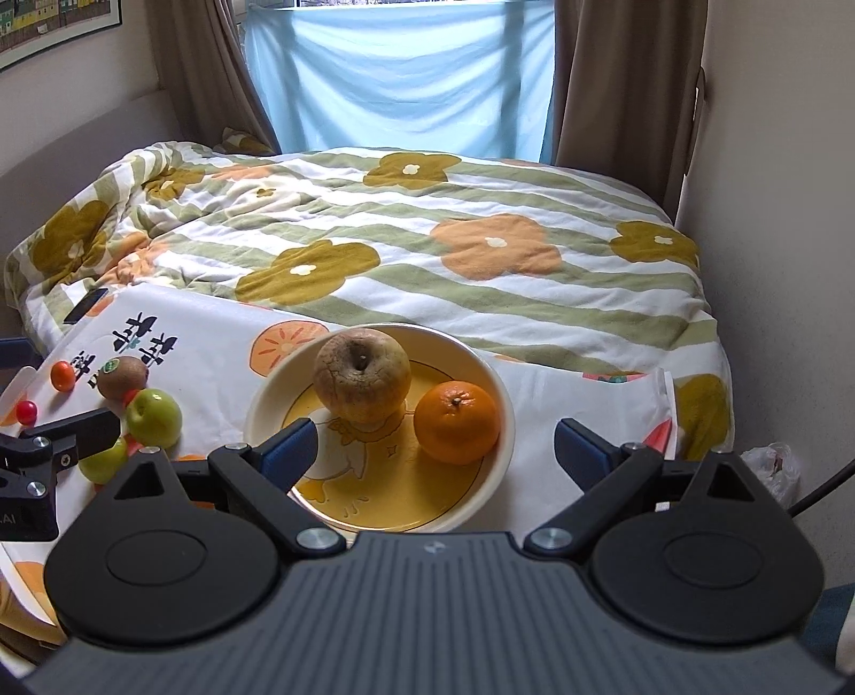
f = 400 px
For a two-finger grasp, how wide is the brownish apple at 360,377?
0.070 m.
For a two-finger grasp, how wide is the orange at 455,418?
0.059 m.
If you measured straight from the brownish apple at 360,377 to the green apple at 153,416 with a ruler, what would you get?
0.183 m.
